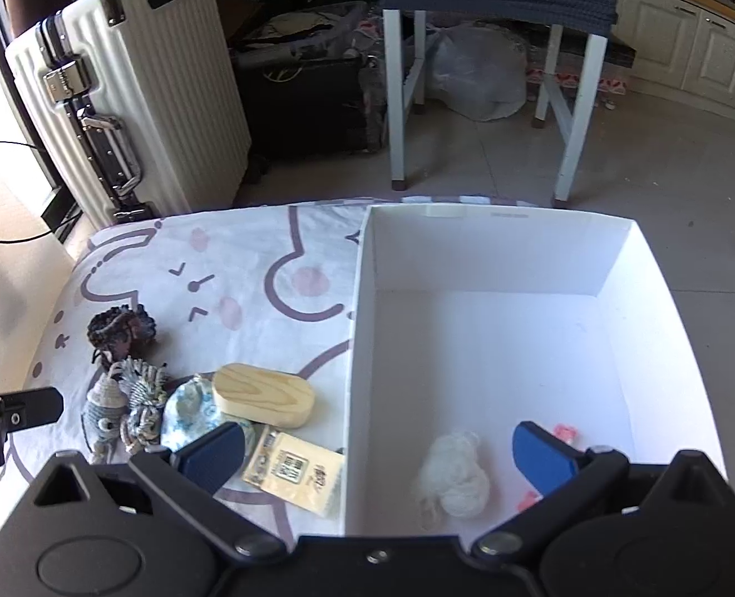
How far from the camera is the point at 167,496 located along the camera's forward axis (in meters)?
0.06

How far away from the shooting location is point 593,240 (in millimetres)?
363

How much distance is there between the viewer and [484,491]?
0.907ft

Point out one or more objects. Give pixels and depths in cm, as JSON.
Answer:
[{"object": "yellow packet", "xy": [296, 472], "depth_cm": 30.6}, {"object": "white yarn ball", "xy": [454, 477], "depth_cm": 27.3}, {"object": "white box", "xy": [485, 249], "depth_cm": 38.6}, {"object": "white-legged stool", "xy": [395, 104], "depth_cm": 67.8}]

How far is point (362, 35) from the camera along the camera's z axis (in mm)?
819

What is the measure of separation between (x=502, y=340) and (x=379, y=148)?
65.8 centimetres

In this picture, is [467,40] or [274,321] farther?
[467,40]

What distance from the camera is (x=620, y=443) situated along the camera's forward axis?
0.32 meters

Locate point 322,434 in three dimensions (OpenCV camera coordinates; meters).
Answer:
(-0.040, 0.120, 0.351)

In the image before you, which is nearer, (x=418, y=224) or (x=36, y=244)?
(x=418, y=224)

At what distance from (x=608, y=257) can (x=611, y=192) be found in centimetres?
55.6

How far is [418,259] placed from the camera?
1.325 feet

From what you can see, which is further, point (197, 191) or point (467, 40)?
point (467, 40)

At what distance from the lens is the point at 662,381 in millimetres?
281

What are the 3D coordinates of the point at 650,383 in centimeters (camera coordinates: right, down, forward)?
(25.1, 7.2, 30.0)

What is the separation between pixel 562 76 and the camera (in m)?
1.00

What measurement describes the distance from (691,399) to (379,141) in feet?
2.69

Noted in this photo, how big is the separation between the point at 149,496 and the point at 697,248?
0.99 m
